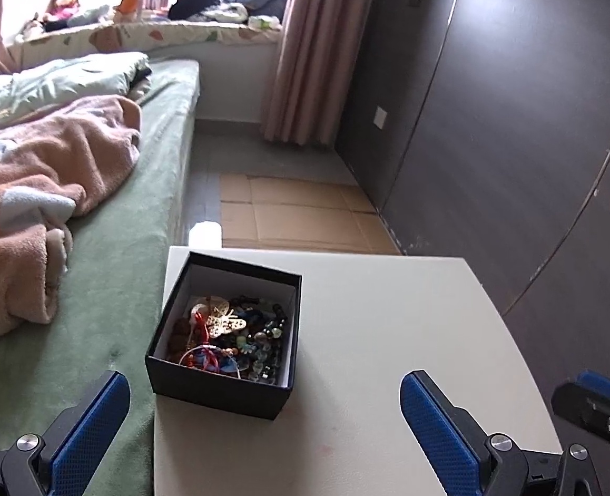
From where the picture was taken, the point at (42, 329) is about 8.8in away.
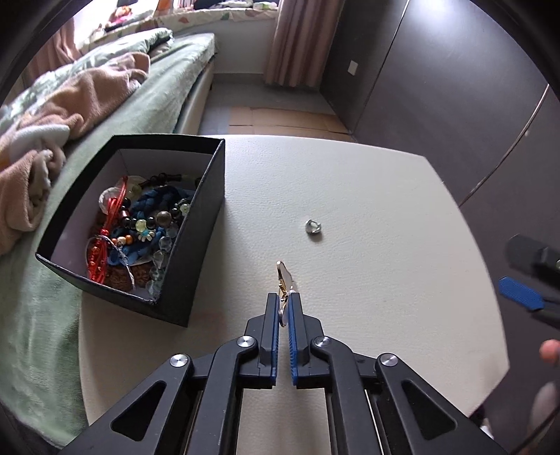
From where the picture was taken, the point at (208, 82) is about 36.6in away.
